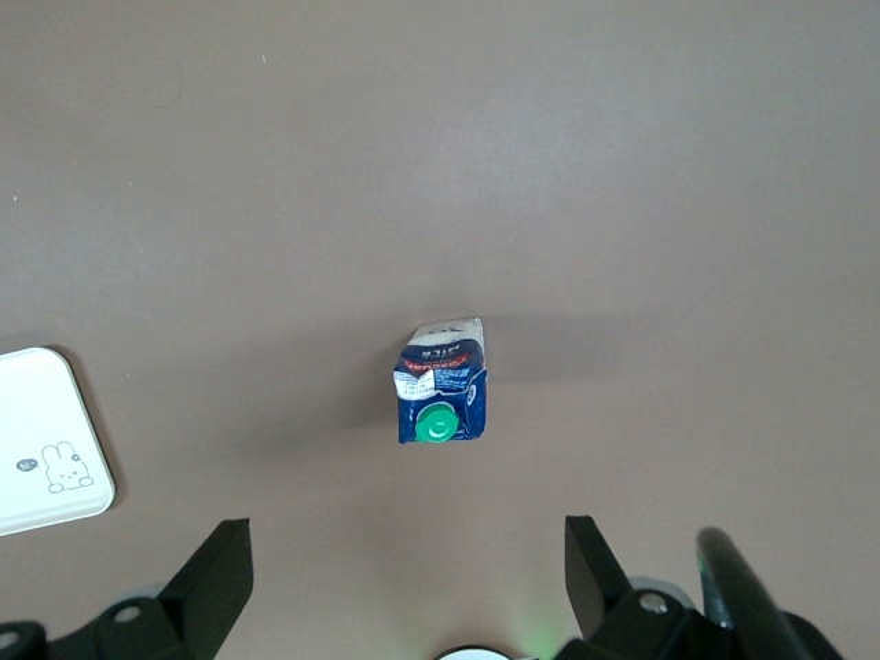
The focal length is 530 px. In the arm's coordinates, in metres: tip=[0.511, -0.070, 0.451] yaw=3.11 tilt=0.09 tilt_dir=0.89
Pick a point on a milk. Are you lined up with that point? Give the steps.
Milk: pixel (440, 382)
Where the gripper would land: (450, 311)
Offset right in the picture ≈ -0.003 m
Offset up in the picture ≈ -0.028 m
Picture right, in the arm's axes = (cos(yaw), sin(yaw)) = (cos(3.11), sin(3.11)) = (-1.000, 0.032)
Picture up, in the arm's axes = (-sin(yaw), cos(yaw)) = (-0.032, -1.000)
Move = offset right × picture right + offset up × picture up = -0.003 × (-1.000, 0.032) + (-0.028) × (-0.032, -1.000) = (0.004, 0.028) m
Goal = tip + move = (0.511, -0.070) + (0.004, 0.028) = (0.515, -0.042) m
Length of the move = √(0.004² + 0.028²) = 0.028 m
Lined up (within 0.02 m)? 0.028 ≥ 0.02, so no
